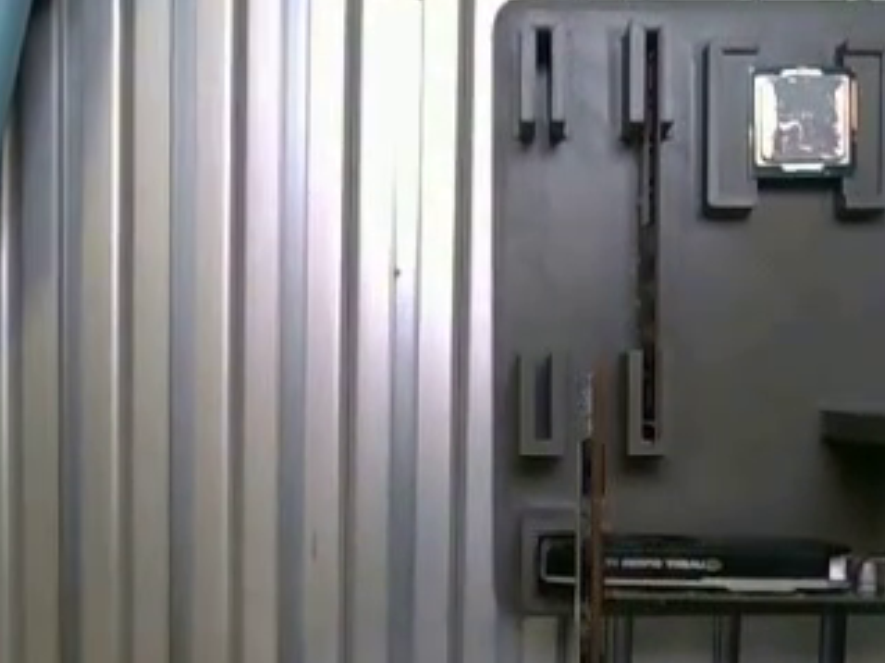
If the square processor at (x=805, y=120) were slid straight up to the top edge of the photo, would it still be in the right half? yes
Ignoring the half of the frame that the square processor is in, which half remains to look at, right or left? left
